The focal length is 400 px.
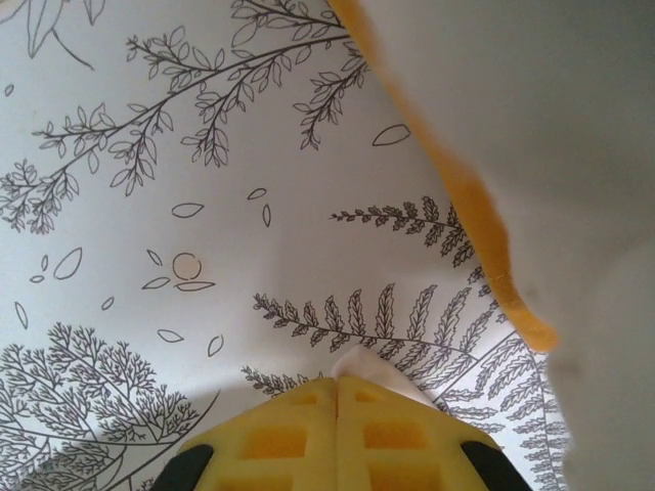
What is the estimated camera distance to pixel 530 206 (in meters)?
0.086

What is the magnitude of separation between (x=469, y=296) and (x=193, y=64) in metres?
0.083

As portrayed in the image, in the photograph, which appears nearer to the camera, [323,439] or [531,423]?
[323,439]

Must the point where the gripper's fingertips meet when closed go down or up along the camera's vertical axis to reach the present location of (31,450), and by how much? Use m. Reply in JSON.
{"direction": "down", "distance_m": 0.023}

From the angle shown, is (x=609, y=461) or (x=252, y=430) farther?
(x=609, y=461)

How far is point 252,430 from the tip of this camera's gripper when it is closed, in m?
0.028

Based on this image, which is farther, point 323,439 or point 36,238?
point 36,238

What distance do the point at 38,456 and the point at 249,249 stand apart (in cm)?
8.9

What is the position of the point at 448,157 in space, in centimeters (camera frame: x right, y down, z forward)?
(2.6, -1.9, 8.8)

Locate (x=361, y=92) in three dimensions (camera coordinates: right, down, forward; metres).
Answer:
(0.007, -0.034, 0.088)

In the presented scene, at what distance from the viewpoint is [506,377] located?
0.318ft

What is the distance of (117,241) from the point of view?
3.93 inches

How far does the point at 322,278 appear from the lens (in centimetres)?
9.7

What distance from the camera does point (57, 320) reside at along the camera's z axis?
0.105 metres

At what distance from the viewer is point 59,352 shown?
0.351 ft

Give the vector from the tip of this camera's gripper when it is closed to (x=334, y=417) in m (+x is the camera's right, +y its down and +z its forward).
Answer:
(-0.001, -0.005, -0.022)

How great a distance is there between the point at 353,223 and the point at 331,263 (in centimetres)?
1.1

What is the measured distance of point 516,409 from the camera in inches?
3.86

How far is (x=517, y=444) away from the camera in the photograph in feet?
0.327

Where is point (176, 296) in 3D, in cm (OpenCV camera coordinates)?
(-3.9, 1.3, 10.1)

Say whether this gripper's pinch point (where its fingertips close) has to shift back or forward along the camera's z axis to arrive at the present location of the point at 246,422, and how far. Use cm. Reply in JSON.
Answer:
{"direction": "back", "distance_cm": 2.3}

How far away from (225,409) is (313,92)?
8.3cm

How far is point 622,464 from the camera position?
0.097m

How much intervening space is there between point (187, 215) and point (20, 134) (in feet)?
0.151

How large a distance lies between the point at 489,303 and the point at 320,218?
45mm
